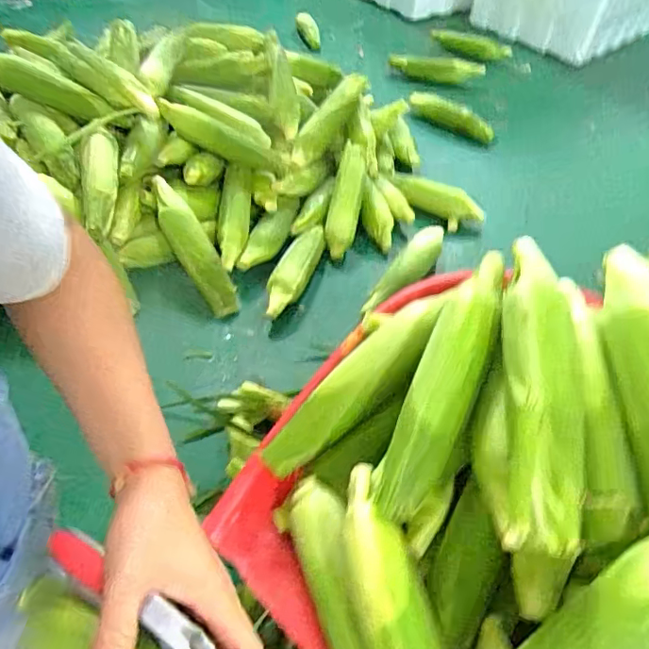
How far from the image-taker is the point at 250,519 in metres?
0.508

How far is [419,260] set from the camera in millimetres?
952

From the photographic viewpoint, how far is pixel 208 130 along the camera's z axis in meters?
0.945

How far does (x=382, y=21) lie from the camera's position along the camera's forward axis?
192.9 cm

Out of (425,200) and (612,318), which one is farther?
(425,200)

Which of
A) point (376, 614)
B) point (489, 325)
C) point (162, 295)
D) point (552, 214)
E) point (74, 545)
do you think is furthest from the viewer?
point (552, 214)

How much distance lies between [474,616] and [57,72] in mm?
1030

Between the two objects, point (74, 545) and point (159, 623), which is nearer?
point (159, 623)

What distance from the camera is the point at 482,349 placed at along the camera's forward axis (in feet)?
1.499

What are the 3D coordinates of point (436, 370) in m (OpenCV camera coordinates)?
(0.098, 0.040, 0.476)

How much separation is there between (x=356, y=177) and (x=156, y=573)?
830 mm

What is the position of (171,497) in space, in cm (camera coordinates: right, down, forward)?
(-9.3, 10.5, 32.8)

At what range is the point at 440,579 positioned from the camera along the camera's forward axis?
0.478 metres

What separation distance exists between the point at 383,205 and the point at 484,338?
24.57 inches

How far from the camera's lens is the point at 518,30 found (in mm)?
1799

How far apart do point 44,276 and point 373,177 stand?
2.602 ft

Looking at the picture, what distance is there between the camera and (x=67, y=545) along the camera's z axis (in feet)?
1.087

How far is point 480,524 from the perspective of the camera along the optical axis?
49.1cm

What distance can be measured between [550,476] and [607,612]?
92 millimetres

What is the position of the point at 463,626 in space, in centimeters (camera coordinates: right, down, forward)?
(11.6, 25.2, 45.2)

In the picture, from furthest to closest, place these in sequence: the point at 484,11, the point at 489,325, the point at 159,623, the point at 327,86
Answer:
the point at 484,11 > the point at 327,86 > the point at 489,325 > the point at 159,623

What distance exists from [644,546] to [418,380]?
20.3 cm

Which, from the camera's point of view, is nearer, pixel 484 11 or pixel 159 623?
pixel 159 623
